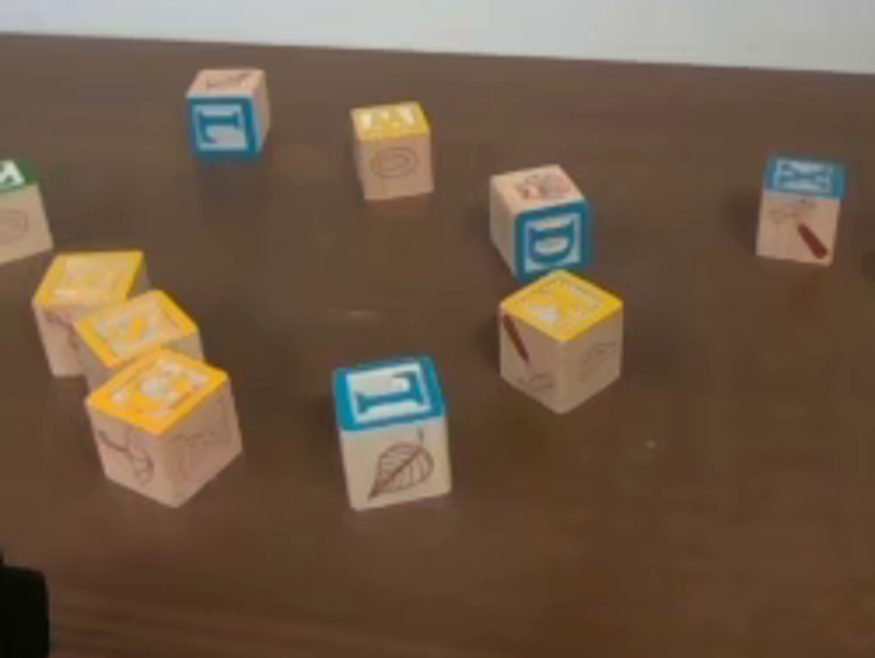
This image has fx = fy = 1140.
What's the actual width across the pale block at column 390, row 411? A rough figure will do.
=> 3 cm
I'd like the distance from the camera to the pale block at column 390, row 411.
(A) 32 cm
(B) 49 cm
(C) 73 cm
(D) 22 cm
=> (A) 32 cm
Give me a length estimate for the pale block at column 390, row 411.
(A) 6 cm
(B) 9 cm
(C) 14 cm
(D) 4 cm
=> (D) 4 cm
